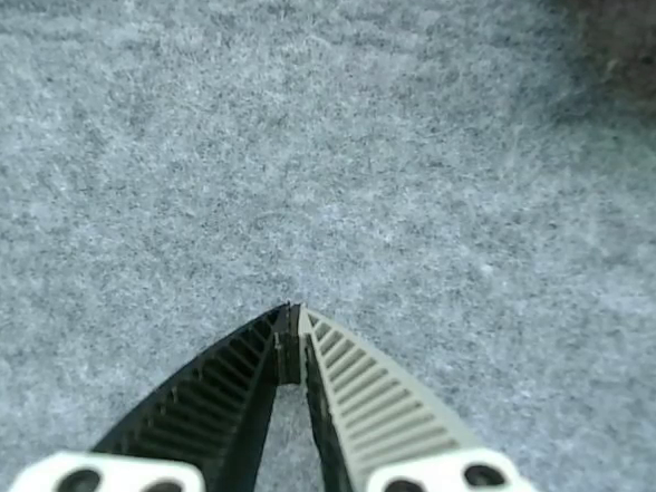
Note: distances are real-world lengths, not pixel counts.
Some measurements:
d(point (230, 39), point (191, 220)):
1.7 in.
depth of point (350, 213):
4.8 in.
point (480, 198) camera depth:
4.7 in.
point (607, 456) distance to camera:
4.8 in.
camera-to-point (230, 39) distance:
4.6 in.
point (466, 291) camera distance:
4.8 in.
